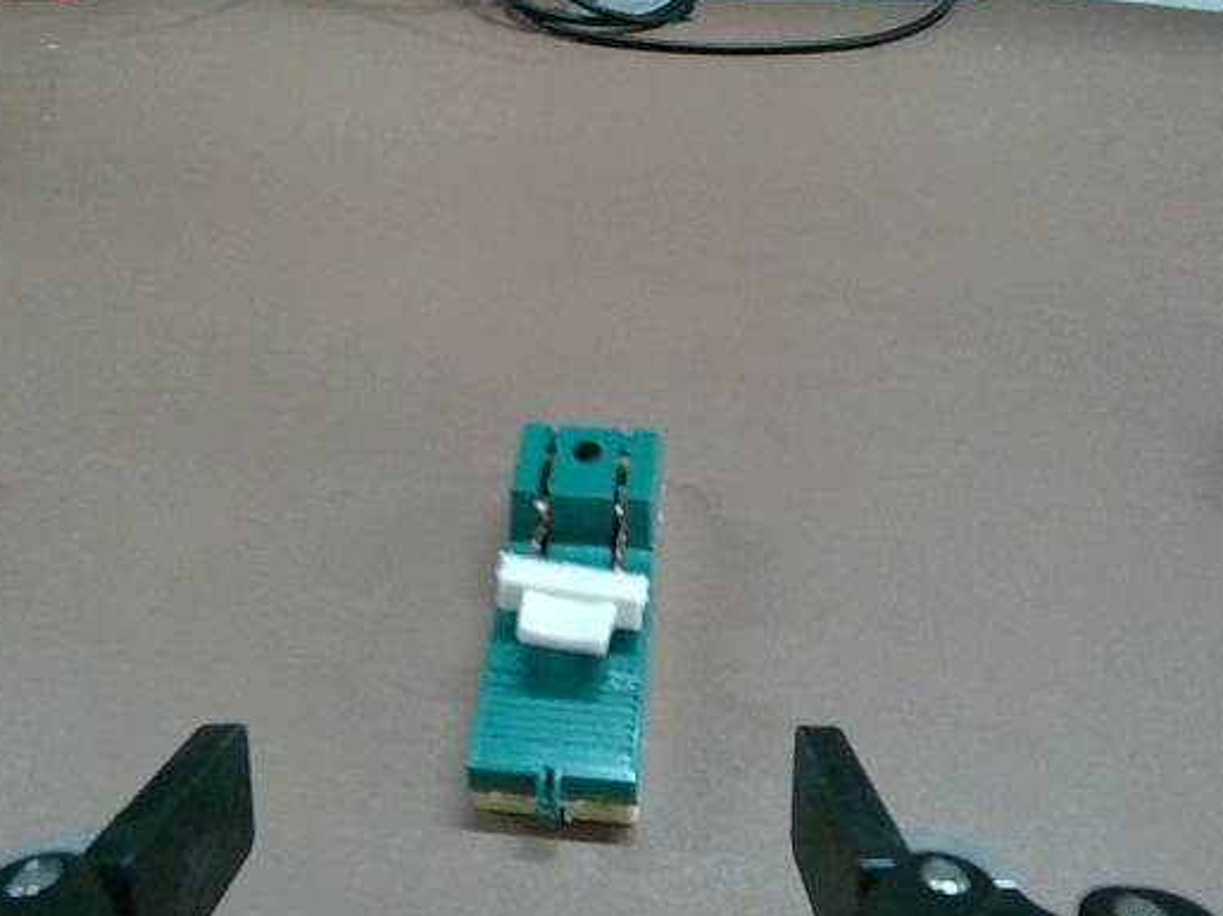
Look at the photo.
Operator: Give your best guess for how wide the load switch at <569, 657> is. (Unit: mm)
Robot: ~43mm
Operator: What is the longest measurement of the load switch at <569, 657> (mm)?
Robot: ~108mm
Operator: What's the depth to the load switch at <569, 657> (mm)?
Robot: ~246mm
